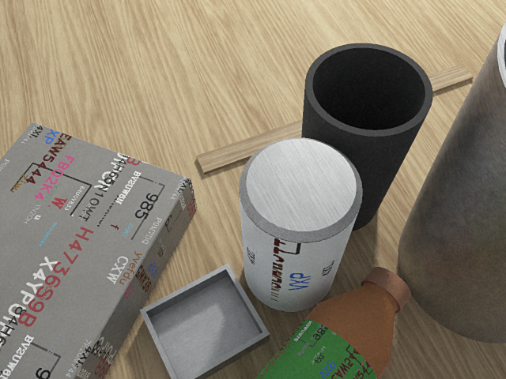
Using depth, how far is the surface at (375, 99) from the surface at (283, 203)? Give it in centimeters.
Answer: 12.9 cm
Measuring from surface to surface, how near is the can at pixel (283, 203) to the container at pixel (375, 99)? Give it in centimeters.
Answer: 0.7 cm
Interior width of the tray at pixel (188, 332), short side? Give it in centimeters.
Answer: 5.2 cm
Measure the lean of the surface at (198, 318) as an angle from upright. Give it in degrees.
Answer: 90°
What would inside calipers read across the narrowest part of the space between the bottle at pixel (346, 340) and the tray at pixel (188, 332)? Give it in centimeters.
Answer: 1.4 cm
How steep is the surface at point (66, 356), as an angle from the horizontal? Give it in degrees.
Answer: 0°
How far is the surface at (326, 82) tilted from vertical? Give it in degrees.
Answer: 2°
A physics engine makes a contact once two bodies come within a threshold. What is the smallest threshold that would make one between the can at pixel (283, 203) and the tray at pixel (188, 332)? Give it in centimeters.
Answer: 0.6 cm
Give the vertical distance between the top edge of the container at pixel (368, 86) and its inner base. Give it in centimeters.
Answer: 12.3 cm
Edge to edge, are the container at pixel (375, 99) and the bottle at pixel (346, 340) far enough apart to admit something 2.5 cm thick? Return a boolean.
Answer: true
